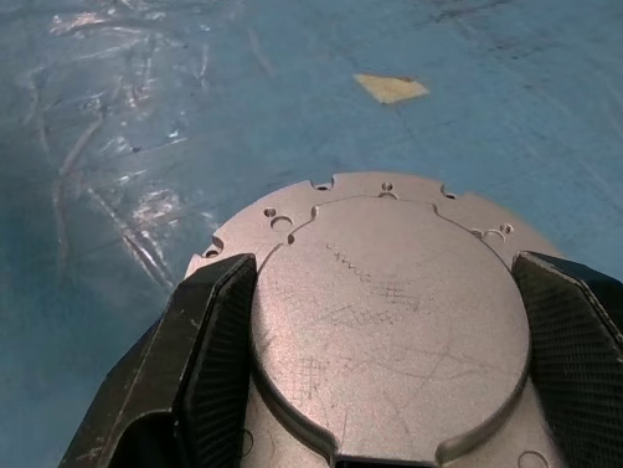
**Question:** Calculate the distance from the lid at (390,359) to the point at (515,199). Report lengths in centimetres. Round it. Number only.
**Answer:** 12

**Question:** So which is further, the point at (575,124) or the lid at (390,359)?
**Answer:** point at (575,124)

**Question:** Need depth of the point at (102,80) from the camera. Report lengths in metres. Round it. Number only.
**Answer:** 0.25

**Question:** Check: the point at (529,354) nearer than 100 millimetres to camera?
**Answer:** Yes

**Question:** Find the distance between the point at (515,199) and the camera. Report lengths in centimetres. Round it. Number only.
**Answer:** 18

